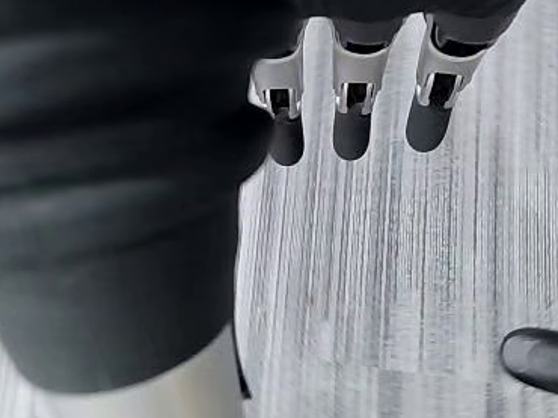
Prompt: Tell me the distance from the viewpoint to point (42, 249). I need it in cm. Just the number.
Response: 5.3

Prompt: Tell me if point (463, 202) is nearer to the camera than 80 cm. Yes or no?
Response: yes

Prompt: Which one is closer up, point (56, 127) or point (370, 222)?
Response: point (56, 127)

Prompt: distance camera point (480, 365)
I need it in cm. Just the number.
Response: 51.6

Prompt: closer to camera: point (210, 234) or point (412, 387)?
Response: point (210, 234)

